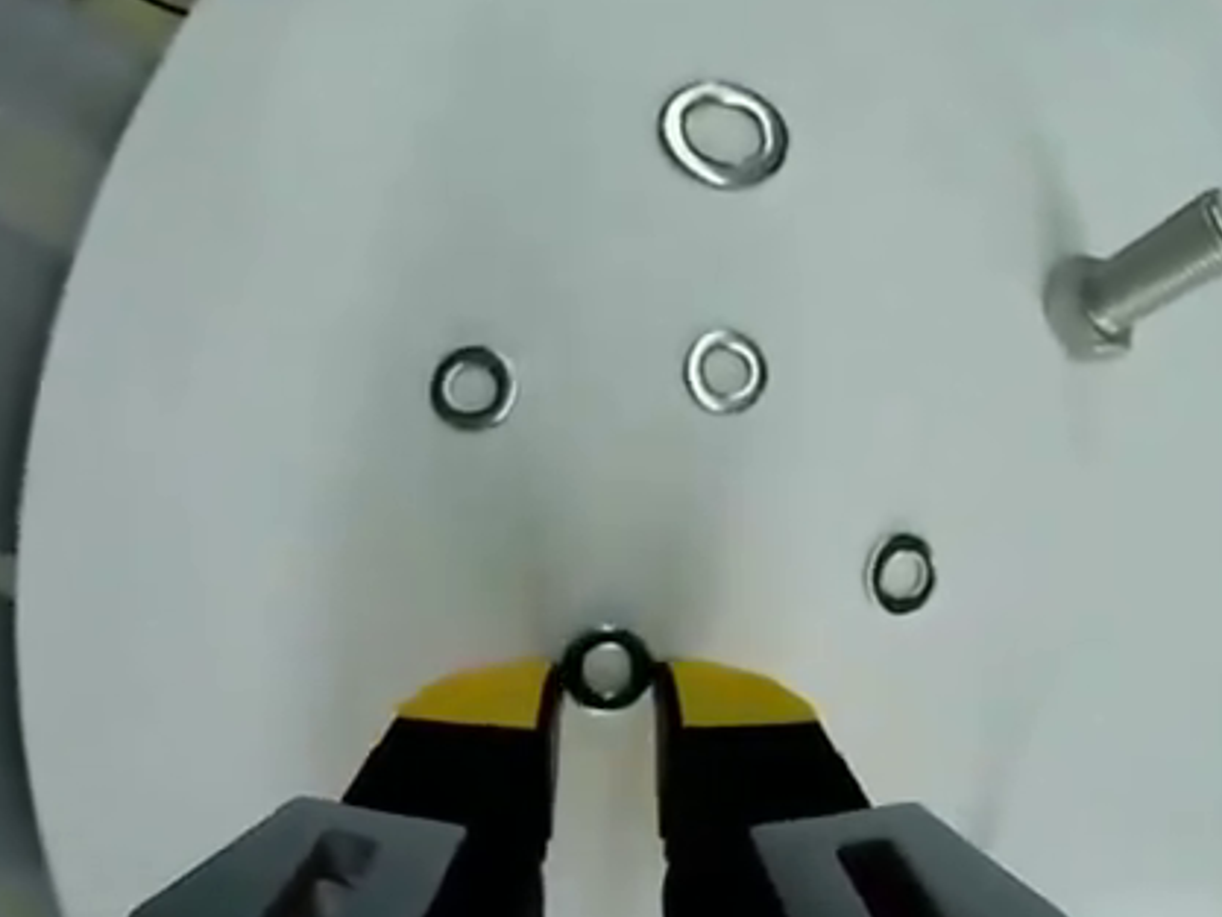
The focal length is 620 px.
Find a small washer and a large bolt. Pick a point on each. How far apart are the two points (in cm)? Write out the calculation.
Small washer: at (470, 358), depth ≈ 13.6 cm
Large bolt: at (1100, 300), depth ≈ 12.2 cm
Difference in the image plane ≈ 16.4 cm
Depth difference = 13.6 - 12.2 = 1.4 cm
Total distance = sqrt(difference in the image plane^2 + depth difference^2) = sqrt(16.4^2 + 1.4^2) = 16.5 cm
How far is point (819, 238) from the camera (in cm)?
14.4
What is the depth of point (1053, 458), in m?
0.13
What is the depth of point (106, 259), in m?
0.15
